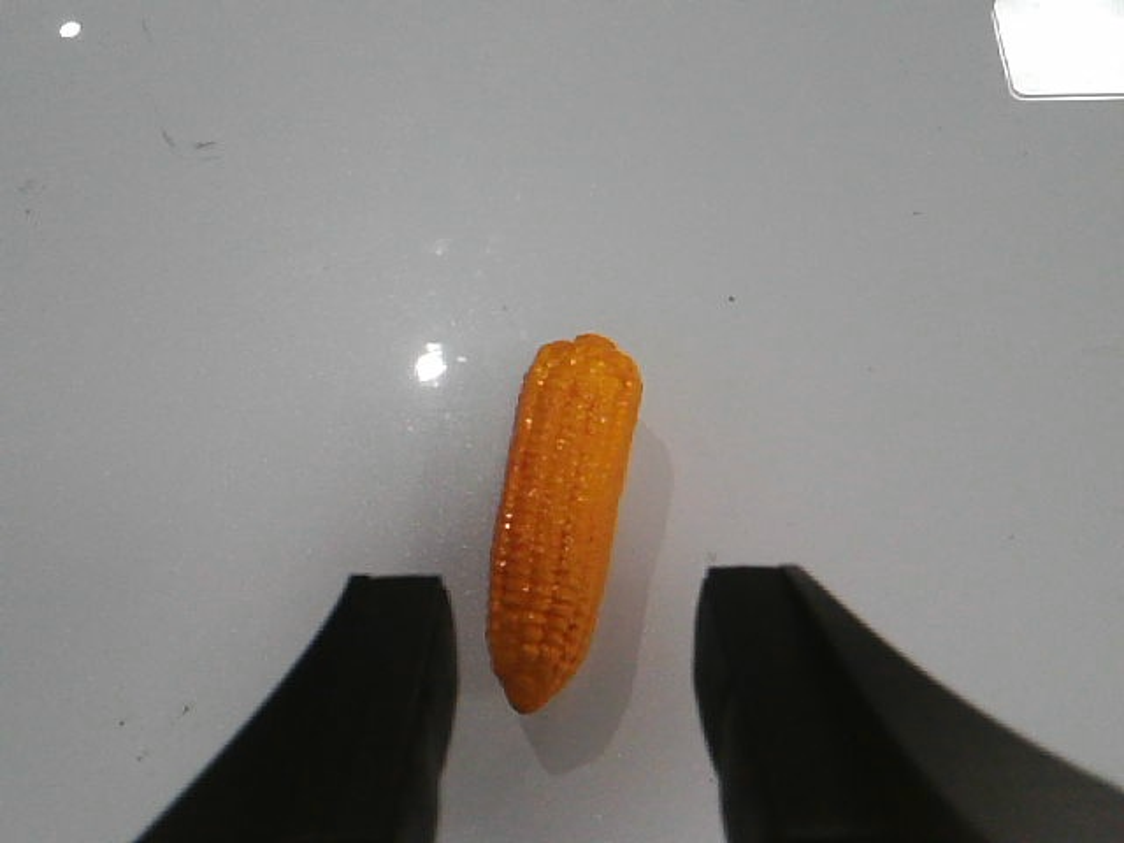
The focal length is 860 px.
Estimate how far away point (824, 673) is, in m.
0.093
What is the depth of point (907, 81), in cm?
42.6
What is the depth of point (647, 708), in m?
0.304
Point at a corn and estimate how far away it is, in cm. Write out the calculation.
Position in the image: (580, 399)
Opposite edges: (520, 712), (592, 334)
Span in pixels = sqrt((592 - 520)^2 + (712 - 334)^2) = 385 px
Physical span: about 13.7 cm
Distance = focal length * physical span / span in pixels = 860 * 13.7 / 385 = 30.6 cm
